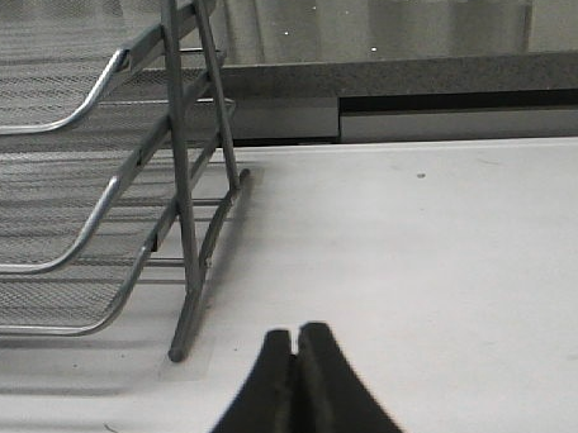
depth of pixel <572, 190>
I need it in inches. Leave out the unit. 22.4
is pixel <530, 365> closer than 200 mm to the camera no
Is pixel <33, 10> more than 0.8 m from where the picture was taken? no
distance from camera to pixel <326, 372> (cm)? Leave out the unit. 9.3
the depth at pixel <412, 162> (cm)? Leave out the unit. 64.4
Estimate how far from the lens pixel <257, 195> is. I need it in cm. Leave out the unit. 60.3
